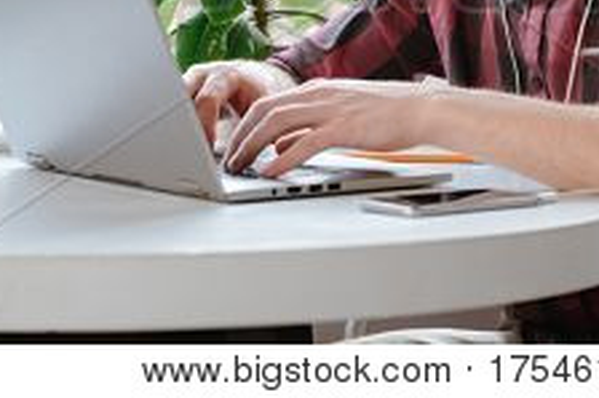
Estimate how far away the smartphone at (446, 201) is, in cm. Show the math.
Edge pixels: (362, 208), (553, 194)
True size across the view ≈ 14.7 cm
Apparent size = √((553 − 362)² + (208 − 194)²) = 192 px
Focal length ≈ 2890 px
Depth = focal length × true size ÷ apparent size = 2890 × 14.7 ÷ 192 = 221.3 cm
